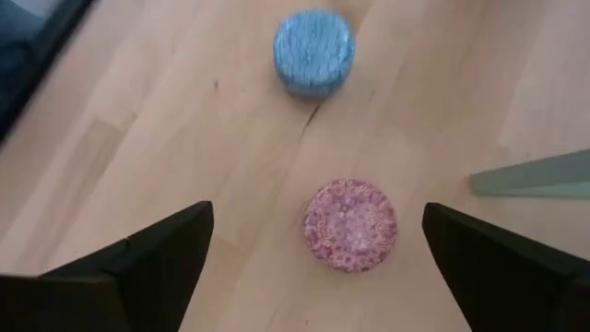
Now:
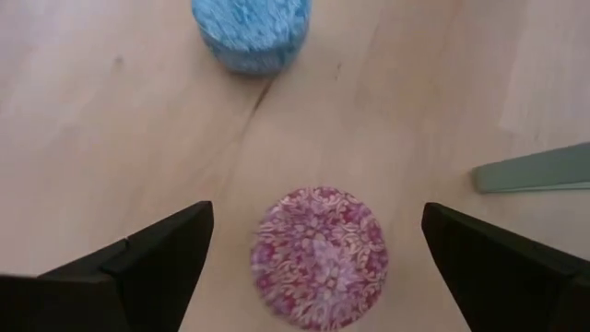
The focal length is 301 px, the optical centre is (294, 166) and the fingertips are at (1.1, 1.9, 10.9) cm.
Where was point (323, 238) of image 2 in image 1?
[353, 212]
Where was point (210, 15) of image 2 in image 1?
[286, 60]
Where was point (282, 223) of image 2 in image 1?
[326, 201]
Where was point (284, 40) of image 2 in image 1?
[334, 77]
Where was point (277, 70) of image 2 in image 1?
[326, 96]
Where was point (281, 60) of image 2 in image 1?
[330, 90]
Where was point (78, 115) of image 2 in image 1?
[187, 121]
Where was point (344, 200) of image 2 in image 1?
[369, 189]
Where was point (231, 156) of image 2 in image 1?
[291, 154]
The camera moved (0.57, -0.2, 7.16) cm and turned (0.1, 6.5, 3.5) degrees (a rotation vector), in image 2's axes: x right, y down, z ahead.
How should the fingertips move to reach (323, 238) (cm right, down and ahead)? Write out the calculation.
Match in image 1: (353, 212)
Lens distortion: small
Corrected for the turn = (353, 212) rotated by (-0.1, -6.5, -3.5) degrees = (321, 209)
Shift in y = 209 - 238 = -29 px
Pixels from centre = 209 - 166 = 43 px
Depth = (focal length * move down - pixels from centre * move ahead) / shift = (301 * (-0.2) - 43 * 7.16) / (-29) = (-60.2 - 307.88) / (-29) = -368.08 / (-29) = 12.7 cm
Right of the camera = (x - centre x) * depth / focal length = (323 - 294) * 12.7 / 301 = 1.2 cm
Down from the camera = (y - centre y) * depth / focal length = (238 - 166) * 12.7 / 301 = 3.0 cm
Offset = (right, down, depth) - fingertips = (1.2, 3.0, 12.7) - (1.1, 1.9, 10.9) = (0.1, 1.1, 1.8) cm
If I closed now, would that point be between the fingertips? maybe
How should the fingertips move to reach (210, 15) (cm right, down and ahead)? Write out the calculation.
Match in image 1: (286, 60)
Lens distortion: small
Corrected for the turn = (286, 60) rotated by (-0.1, -6.5, -3.5) degrees = (245, 61)
Shift in y = 61 - 15 = 46 px
Pixels from centre = 61 - 166 = -105 px
Depth = (focal length * move down - pixels from centre * move ahead) / shift = (301 * (-0.2) - (-105) * 7.16) / 46 = (-60.2 - (-751.8)) / 46 = 691.6 / 46 = 15.0 cm
Right of the camera = (x - centre x) * depth / focal length = (210 - 294) * 15.0 / 301 = -4.2 cm
Down from the camera = (y - centre y) * depth / focal length = (15 - 166) * 15.0 / 301 = -7.5 cm
Offset = (right, down, depth) - fingertips = (-4.2, -7.5, 15.0) - (1.1, 1.9, 10.9) = (-5.3, -9.4, 4.1) cm
If I closed now, would that point be between the fingertips? no
